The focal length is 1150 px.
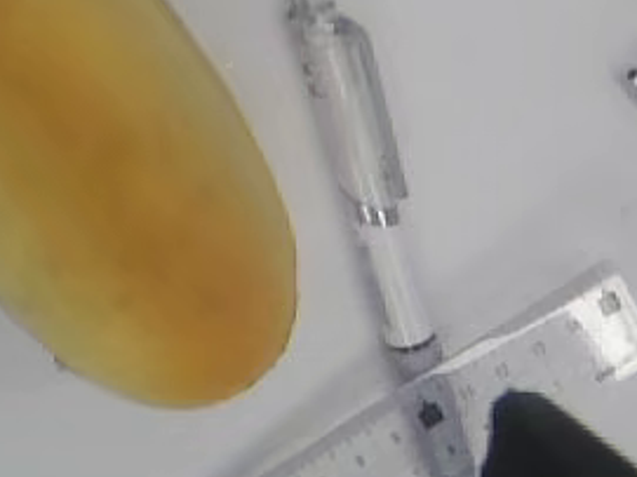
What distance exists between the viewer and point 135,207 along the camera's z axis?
0.189m

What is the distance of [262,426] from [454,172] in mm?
76

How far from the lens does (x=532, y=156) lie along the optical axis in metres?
0.289

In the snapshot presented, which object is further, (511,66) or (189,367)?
(511,66)

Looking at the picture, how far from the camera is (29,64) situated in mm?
176

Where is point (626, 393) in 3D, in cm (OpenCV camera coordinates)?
(7.8, 4.0, 31.8)

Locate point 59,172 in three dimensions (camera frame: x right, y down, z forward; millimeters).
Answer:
(-42, -11, 183)

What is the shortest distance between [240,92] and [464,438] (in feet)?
0.336

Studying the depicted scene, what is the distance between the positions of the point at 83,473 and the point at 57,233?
9.5 centimetres

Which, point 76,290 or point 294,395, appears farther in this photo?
point 294,395

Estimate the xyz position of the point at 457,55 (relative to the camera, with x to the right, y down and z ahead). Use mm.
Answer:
(32, -43, 274)

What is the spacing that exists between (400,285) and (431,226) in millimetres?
18

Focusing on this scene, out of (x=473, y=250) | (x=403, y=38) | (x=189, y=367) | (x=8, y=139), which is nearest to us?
(x=8, y=139)

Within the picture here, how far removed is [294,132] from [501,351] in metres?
0.074

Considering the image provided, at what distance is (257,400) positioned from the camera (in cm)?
27.7

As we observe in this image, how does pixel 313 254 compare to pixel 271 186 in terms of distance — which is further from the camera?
pixel 313 254

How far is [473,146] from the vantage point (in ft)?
0.925

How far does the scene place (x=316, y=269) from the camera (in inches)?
10.79

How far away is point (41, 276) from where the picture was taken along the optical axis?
0.627 feet

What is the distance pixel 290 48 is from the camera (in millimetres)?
258

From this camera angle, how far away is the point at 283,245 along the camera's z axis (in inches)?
8.33

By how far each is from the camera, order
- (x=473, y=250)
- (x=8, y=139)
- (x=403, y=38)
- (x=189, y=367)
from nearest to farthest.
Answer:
(x=8, y=139) < (x=189, y=367) < (x=403, y=38) < (x=473, y=250)
